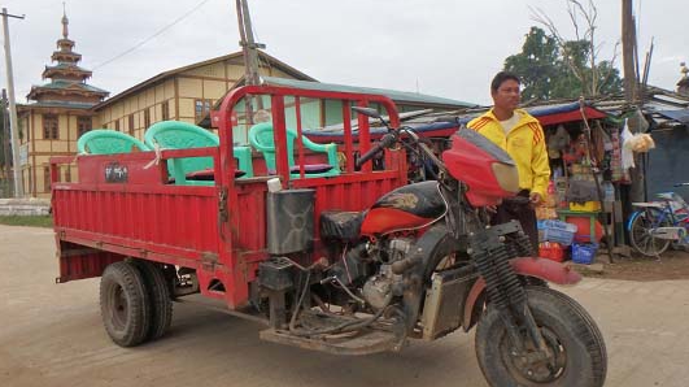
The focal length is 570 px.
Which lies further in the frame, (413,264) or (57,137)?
(57,137)

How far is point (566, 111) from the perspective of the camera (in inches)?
304

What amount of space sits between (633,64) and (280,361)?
7.62 metres

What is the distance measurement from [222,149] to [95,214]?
207 cm

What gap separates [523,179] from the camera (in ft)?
11.8

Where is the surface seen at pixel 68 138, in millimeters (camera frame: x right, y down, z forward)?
(-16745, -3337, 34489)

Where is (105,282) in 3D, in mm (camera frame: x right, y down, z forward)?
(-2029, 756, 4831)

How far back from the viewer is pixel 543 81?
137ft

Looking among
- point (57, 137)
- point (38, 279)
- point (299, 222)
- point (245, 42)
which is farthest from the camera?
point (57, 137)

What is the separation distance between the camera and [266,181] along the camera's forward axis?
3582 mm

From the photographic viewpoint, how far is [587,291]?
621 cm

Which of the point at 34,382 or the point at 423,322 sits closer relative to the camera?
the point at 423,322

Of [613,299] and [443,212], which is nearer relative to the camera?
[443,212]

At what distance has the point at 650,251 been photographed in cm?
811

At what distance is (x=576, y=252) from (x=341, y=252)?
17.1 feet

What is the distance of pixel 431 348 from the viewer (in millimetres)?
4226

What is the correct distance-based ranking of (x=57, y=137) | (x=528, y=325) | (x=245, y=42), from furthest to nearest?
(x=57, y=137) → (x=245, y=42) → (x=528, y=325)

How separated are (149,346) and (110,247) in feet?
2.85

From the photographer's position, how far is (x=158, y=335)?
470 cm

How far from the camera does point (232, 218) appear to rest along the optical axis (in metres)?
3.44

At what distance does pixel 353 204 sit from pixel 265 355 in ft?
4.34

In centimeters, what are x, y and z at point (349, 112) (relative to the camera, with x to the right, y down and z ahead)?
(4, -62, 434)

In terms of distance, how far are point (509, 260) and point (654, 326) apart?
2464 mm
